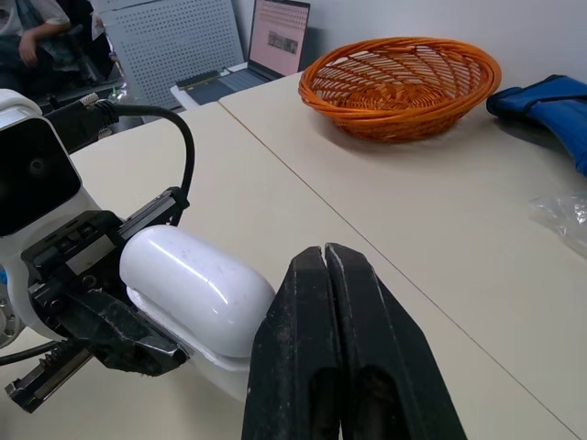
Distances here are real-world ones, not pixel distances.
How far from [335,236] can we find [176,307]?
1.004 ft

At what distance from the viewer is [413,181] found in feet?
1.453

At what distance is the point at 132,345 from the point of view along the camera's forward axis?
100 mm

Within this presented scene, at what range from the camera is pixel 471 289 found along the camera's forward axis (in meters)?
0.322

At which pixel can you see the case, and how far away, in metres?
[197,292], 0.090 metres

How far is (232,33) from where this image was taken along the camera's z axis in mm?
1362

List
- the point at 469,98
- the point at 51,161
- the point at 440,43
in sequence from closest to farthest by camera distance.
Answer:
the point at 51,161 < the point at 469,98 < the point at 440,43

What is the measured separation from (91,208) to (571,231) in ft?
1.314

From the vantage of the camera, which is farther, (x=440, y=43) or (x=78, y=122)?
(x=440, y=43)

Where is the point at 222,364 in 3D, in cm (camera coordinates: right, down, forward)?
(-1.8, 3.5, 8.9)

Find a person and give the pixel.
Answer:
[27,27]

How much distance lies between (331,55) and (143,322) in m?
0.582

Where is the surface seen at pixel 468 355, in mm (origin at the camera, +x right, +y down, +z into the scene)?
(135, 104, 278)

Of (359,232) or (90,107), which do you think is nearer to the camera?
(90,107)

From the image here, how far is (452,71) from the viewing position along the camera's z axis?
0.557m

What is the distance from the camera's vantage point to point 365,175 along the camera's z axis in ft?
1.517

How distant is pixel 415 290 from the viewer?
0.328 meters

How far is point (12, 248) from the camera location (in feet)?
0.481

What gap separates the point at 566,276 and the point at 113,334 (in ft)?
1.215
